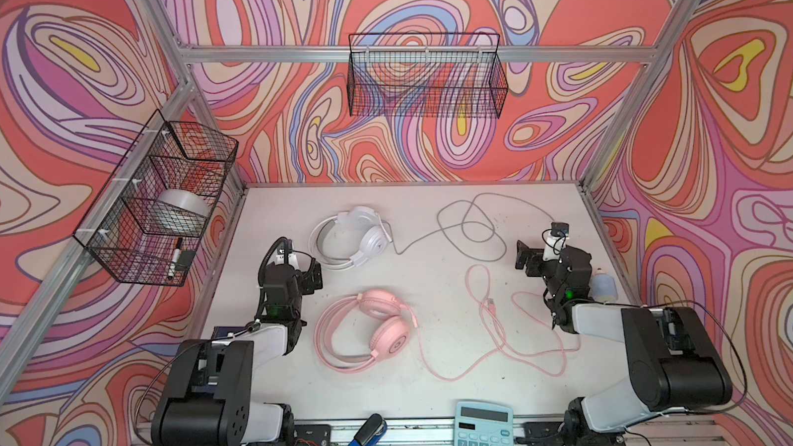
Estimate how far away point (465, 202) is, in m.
1.196
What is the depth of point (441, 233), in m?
1.110
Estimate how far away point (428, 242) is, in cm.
109.4
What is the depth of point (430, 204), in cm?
118.6
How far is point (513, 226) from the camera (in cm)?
112.8
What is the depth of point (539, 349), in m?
0.890
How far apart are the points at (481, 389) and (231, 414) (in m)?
0.570
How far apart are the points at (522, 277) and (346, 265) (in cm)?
48.7
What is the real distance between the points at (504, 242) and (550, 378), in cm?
39.2
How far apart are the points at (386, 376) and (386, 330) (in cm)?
11.9
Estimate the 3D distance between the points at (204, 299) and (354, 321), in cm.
44.1
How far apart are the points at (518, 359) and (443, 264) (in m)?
0.313
